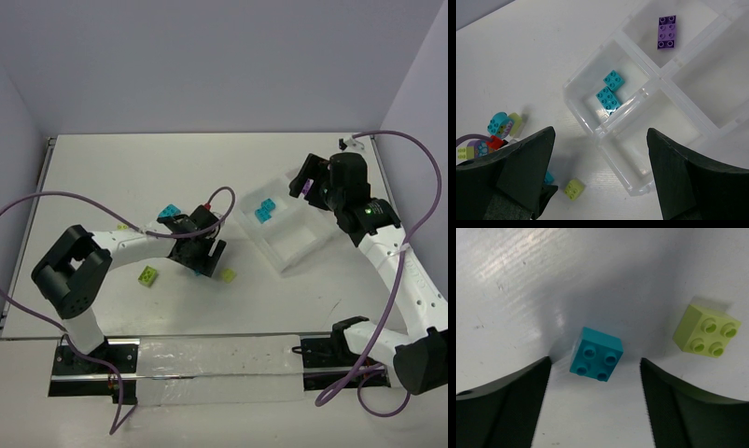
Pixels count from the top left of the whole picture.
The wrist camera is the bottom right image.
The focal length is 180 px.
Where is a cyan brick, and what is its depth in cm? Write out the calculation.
Position in the image: (596, 361)
Edge pixels: (589, 377), (604, 333)
Span in the image = sqrt((604 - 589)^2 + (377 - 333)^2) = 46 px
Physical span ≈ 3.6 cm
Depth = focal length * physical span / span in the image = 180 * 3.6 / 46 = 14.1 cm
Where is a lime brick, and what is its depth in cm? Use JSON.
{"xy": [707, 336], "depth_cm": 12.5}
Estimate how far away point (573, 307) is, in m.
0.13
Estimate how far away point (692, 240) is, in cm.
11.0
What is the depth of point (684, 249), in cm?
11.2
